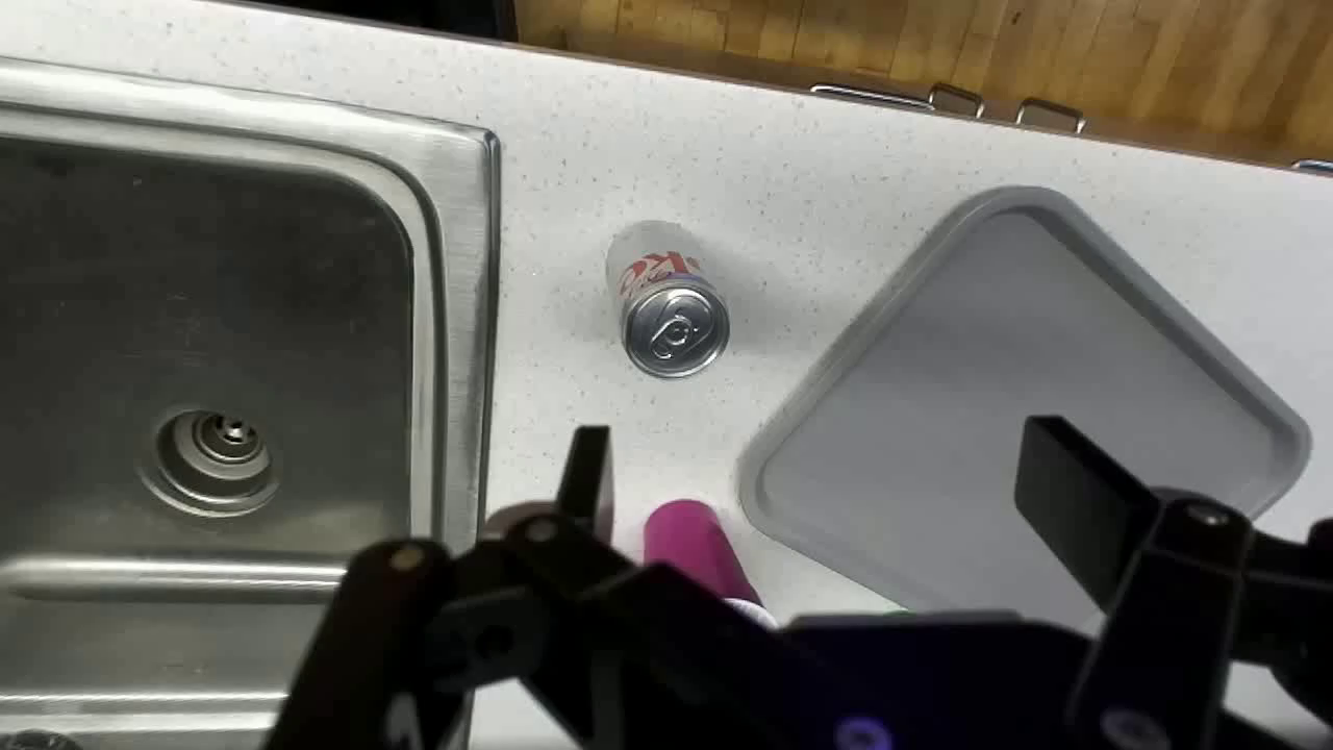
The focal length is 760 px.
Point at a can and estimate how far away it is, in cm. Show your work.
Position in the image: (673, 319)
Edge pixels: (617, 314), (710, 283)
Size in pixels = √((710 - 617)² + (314 - 283)²) = 98 px
True size ≈ 4.9 cm
Depth = focal length × true size / size in pixels = 760 × 4.9 / 98 = 38.0 cm
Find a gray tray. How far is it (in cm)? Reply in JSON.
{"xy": [1021, 326], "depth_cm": 53.5}
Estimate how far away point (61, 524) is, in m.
0.657
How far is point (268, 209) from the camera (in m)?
0.556
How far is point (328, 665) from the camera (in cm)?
8.9
